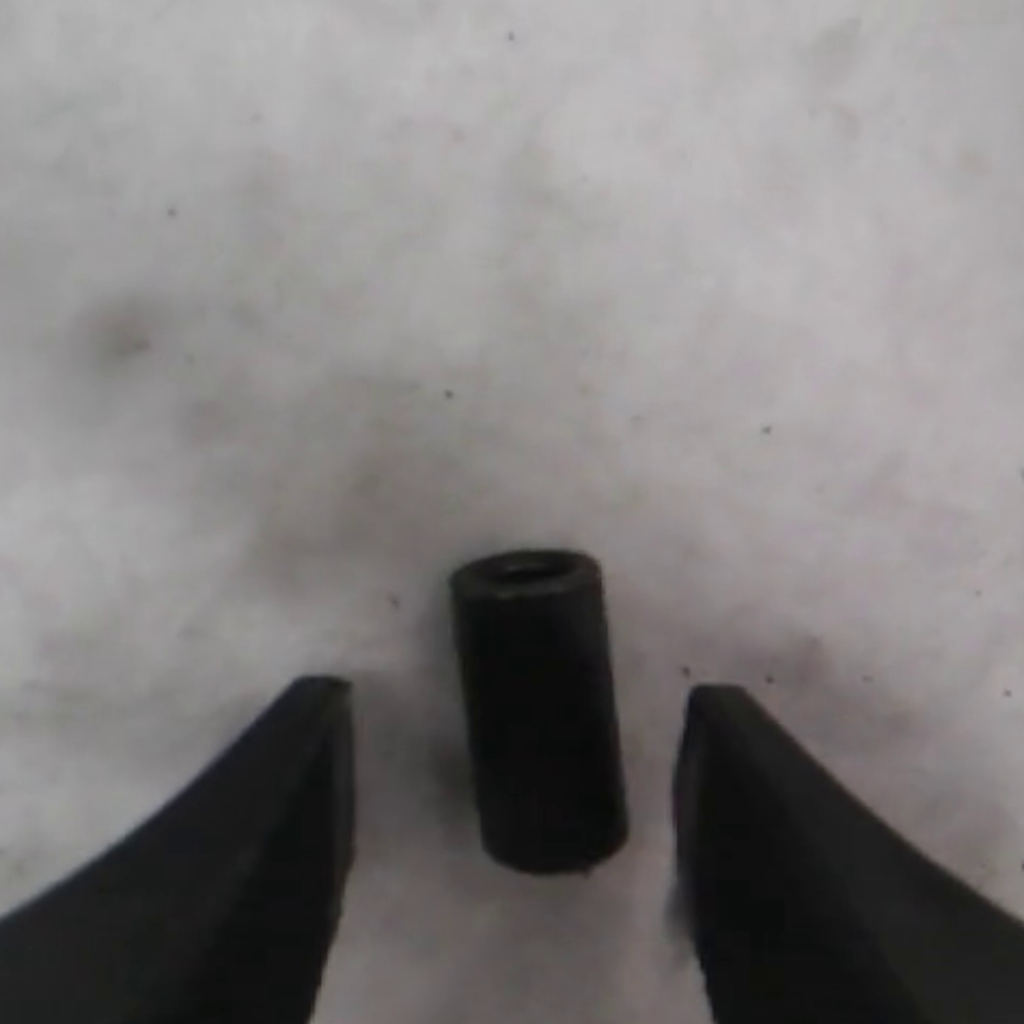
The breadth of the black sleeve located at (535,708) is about 1.6 centimeters.
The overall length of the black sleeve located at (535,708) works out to 3.5 centimeters.
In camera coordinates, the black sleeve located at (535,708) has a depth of 11.3 centimeters.
